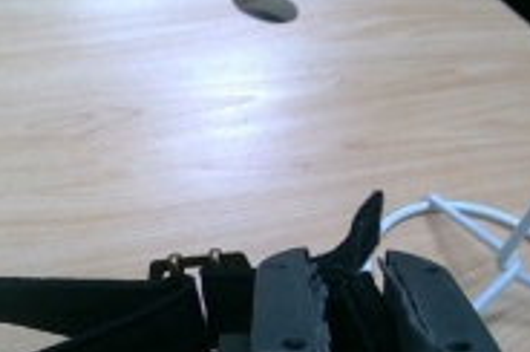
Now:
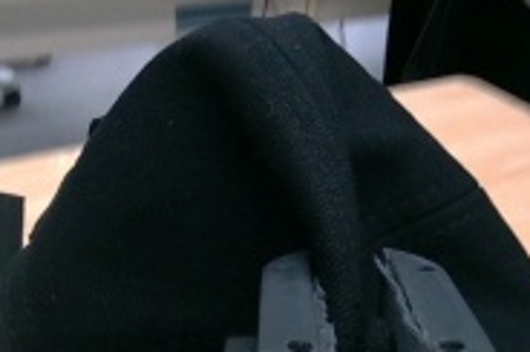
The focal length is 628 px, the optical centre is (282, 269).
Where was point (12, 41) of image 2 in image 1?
out of view
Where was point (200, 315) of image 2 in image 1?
moved
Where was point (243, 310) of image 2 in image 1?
moved
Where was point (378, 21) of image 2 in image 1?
out of view
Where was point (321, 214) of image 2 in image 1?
moved
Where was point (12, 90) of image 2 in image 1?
out of view
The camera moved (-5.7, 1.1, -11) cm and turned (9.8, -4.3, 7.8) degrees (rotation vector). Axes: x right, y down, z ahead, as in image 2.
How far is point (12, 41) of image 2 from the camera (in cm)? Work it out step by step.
Same point in image 1: out of view, so can't triangulate
Depth by eye ≈ 136.9 cm
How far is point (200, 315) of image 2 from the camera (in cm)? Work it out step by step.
Same point in image 1: it moved, so can't triangulate
Depth by eye ≈ 13.3 cm
